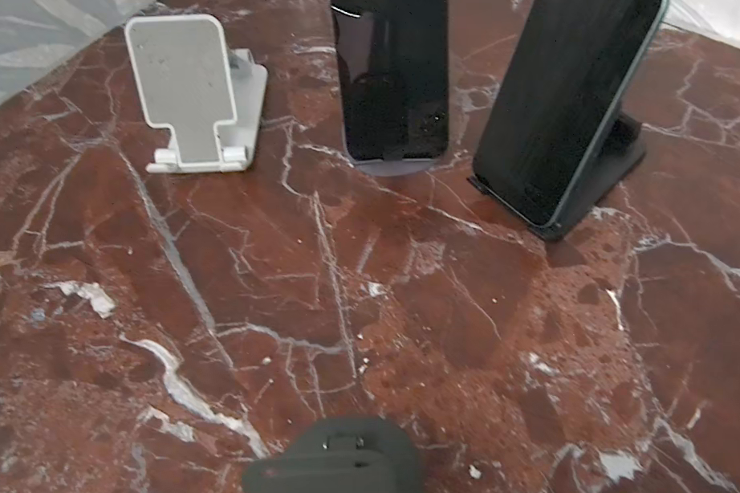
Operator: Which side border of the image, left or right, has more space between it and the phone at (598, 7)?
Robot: Left.
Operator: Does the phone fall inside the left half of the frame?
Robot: No.
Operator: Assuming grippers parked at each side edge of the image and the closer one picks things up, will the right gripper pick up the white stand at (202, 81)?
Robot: No.
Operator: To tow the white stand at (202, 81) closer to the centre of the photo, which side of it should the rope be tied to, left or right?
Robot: Right.
